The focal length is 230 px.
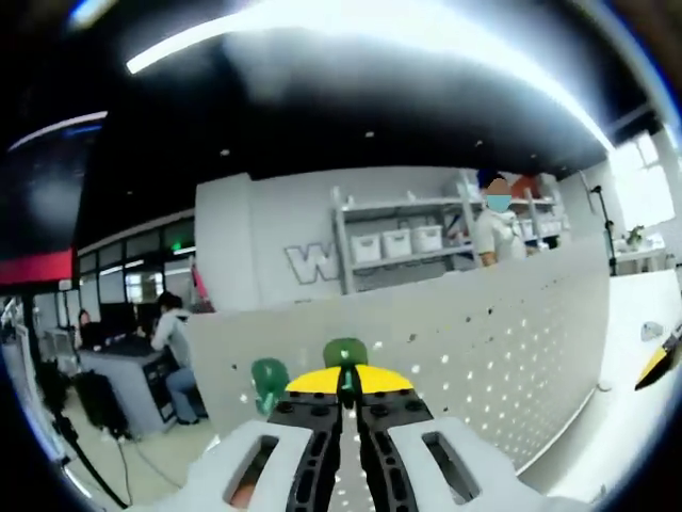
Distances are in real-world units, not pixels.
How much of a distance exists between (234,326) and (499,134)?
135.46 inches

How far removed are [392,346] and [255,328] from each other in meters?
0.094

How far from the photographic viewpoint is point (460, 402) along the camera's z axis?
150mm

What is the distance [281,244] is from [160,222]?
230.6 cm

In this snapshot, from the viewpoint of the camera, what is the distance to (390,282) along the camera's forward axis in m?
2.673

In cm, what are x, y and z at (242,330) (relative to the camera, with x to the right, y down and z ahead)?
(-6.8, 4.6, 13.5)

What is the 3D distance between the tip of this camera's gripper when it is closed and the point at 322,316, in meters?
0.027

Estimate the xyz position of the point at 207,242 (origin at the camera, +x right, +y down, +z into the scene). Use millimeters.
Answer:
(-1633, -210, 2347)

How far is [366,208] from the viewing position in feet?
7.246

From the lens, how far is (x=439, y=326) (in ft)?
0.504

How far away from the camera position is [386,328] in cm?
14.8

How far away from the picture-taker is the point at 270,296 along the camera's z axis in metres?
2.592

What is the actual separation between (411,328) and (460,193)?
107.83 inches

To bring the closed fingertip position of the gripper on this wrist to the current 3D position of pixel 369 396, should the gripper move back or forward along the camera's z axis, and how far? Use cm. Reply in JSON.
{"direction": "back", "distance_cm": 5.2}

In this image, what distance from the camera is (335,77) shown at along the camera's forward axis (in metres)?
1.394

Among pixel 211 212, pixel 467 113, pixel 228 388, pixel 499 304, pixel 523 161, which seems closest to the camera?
pixel 228 388

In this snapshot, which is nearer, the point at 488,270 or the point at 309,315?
the point at 309,315

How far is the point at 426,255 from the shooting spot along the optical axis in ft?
7.080

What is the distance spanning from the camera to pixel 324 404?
0.222 feet

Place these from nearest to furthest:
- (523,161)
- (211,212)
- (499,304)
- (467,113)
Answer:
(499,304)
(467,113)
(211,212)
(523,161)

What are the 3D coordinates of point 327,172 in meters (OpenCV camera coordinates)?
(-0.220, -1.162, 2.837)

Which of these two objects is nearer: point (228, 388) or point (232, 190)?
point (228, 388)

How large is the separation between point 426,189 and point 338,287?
6.083 feet

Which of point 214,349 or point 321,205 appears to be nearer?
point 214,349

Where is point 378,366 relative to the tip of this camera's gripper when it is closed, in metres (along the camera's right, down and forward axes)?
(0.027, 0.023, 0.021)

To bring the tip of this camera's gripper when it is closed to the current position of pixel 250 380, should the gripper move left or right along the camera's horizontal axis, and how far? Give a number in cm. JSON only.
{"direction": "left", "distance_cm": 6.2}

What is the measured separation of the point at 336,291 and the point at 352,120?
1927mm
